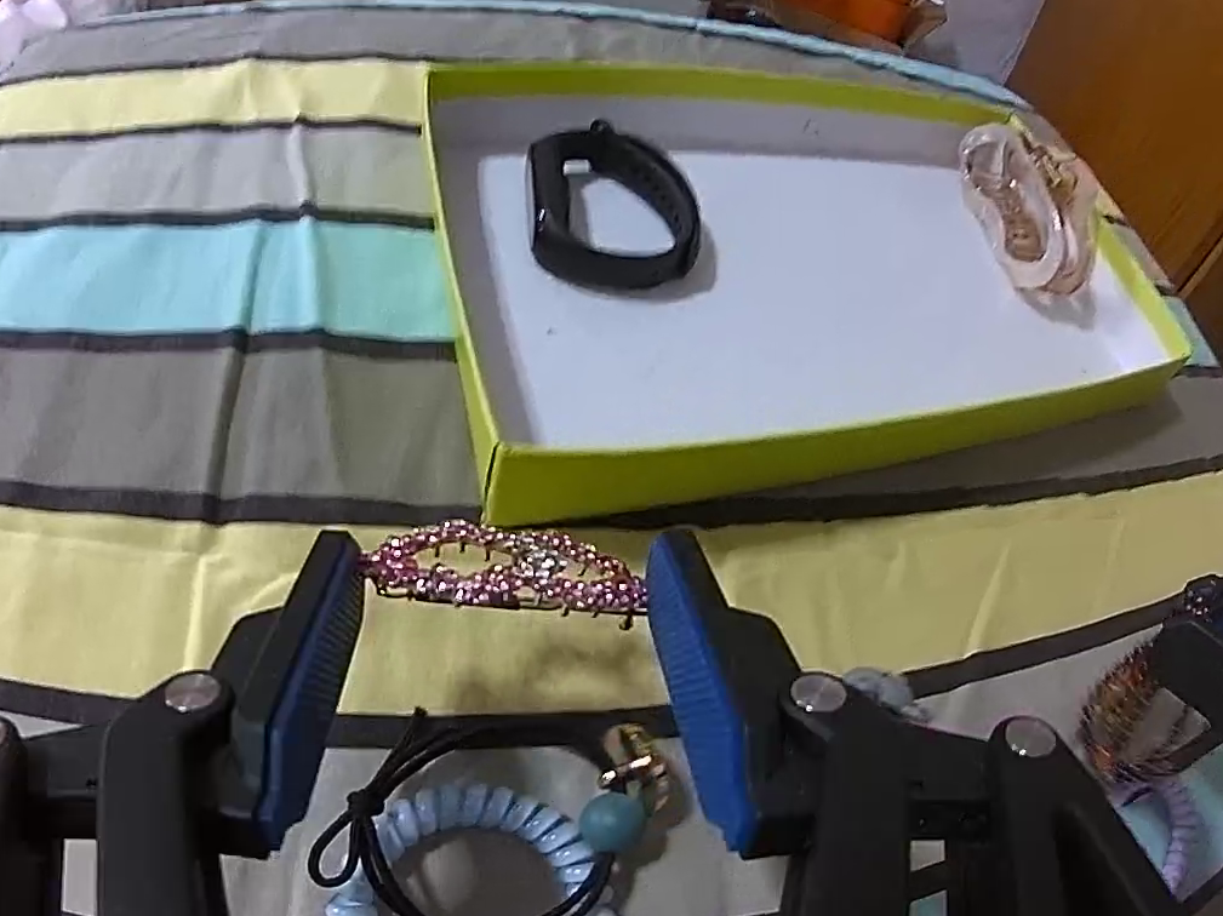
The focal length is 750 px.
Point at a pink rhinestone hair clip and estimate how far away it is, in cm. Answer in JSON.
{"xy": [536, 570], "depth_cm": 12.5}
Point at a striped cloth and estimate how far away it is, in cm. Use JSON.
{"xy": [152, 339], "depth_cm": 19.4}
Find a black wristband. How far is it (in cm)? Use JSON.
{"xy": [623, 159], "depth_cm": 24.2}
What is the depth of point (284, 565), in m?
0.159
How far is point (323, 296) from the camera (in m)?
0.209
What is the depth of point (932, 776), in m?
0.065
